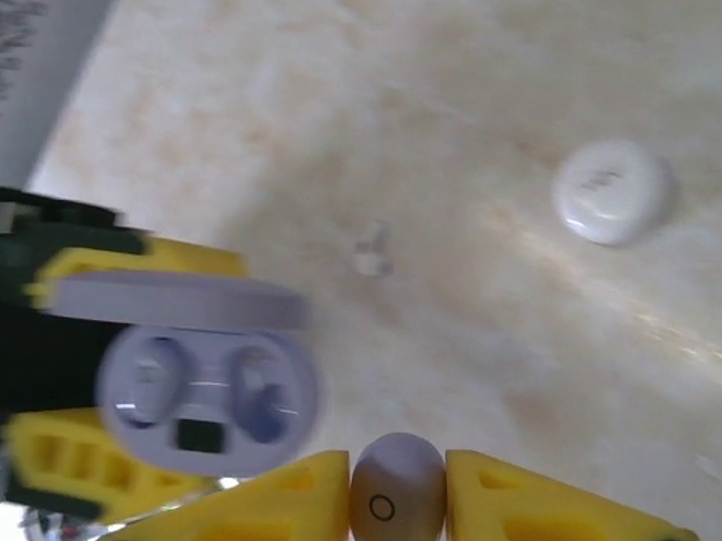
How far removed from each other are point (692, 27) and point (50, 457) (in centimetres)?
31.0

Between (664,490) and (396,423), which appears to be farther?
(396,423)

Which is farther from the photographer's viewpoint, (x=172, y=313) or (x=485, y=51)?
(x=485, y=51)

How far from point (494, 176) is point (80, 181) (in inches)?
16.57

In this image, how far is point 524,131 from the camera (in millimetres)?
308

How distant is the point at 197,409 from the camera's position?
15.2 cm

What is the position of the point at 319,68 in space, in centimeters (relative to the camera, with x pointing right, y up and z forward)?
(-2.8, 13.9, 40.5)

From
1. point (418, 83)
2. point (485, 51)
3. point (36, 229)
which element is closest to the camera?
point (36, 229)

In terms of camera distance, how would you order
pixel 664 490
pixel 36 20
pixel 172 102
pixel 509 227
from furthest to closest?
pixel 36 20
pixel 172 102
pixel 509 227
pixel 664 490

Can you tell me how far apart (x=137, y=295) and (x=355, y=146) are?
0.887 ft

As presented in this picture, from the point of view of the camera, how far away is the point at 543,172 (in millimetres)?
299

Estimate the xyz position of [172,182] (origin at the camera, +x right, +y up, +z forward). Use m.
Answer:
(-0.151, 0.071, 0.484)

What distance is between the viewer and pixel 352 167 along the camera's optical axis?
1.227 ft

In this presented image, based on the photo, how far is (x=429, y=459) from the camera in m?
0.092

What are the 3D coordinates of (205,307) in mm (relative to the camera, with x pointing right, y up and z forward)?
(-31, -7, 120)

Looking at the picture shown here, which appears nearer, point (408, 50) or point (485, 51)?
point (485, 51)

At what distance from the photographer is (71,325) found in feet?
0.655

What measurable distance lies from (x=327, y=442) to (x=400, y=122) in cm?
19.7

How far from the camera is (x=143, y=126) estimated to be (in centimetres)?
52.0

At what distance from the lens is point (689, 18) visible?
0.266 m

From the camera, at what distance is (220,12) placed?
479 mm

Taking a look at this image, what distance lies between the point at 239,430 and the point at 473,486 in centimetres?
8.6

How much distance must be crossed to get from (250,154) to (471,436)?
0.833 feet
